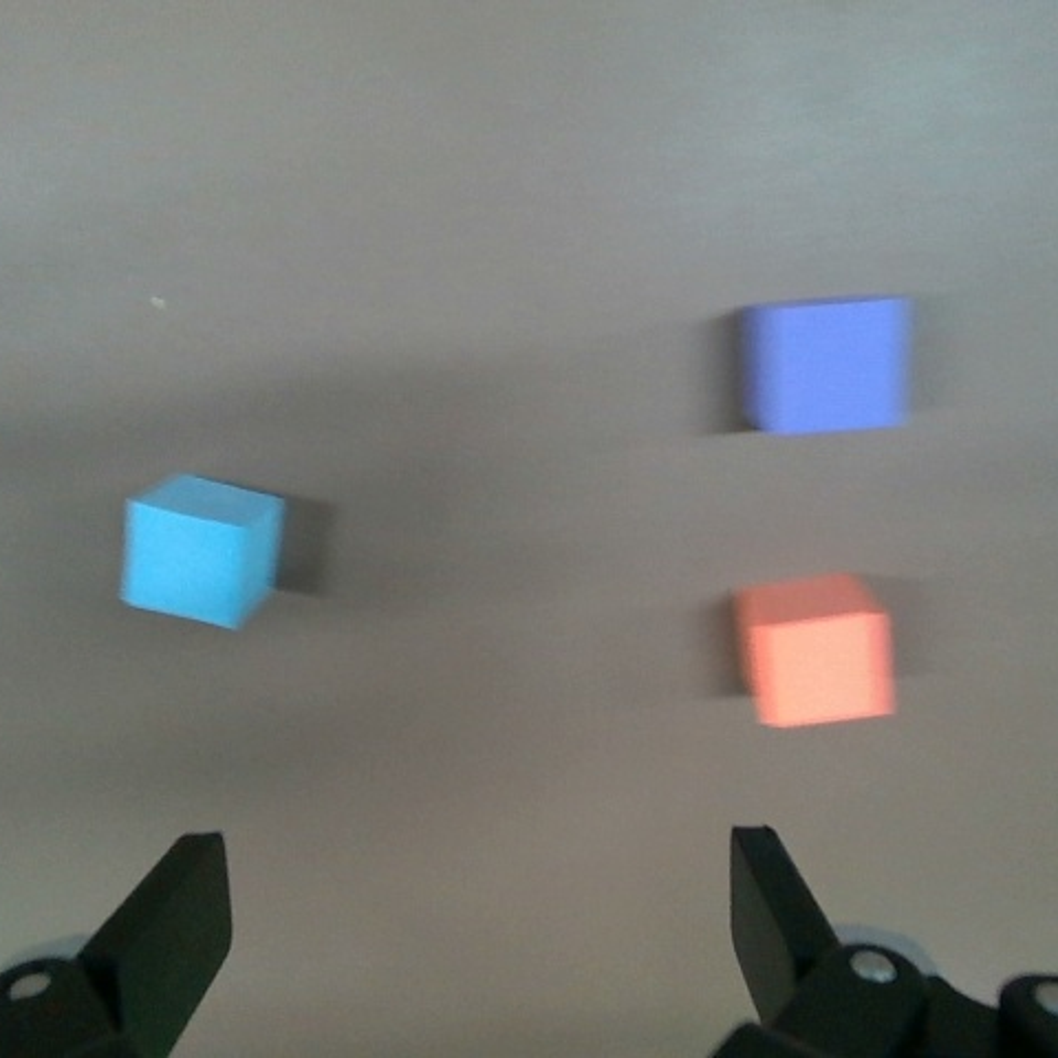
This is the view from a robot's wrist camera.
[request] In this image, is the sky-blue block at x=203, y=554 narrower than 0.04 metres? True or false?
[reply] false
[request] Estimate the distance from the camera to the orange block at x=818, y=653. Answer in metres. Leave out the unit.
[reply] 0.449
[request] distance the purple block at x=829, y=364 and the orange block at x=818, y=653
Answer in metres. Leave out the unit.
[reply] 0.151
